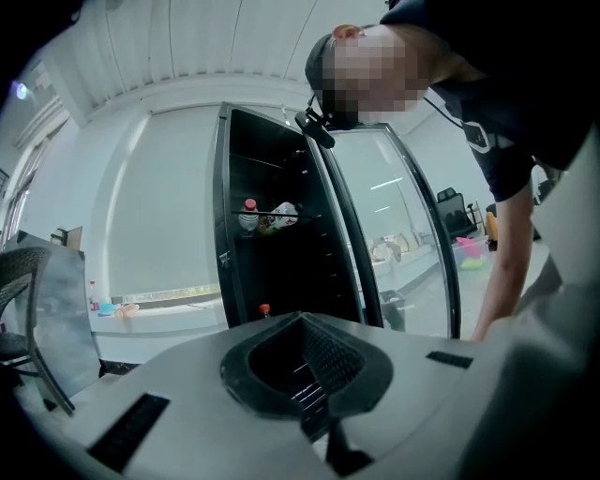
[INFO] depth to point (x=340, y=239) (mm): 450
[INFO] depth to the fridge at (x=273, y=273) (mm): 599
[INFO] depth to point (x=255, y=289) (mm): 549
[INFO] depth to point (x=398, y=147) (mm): 483
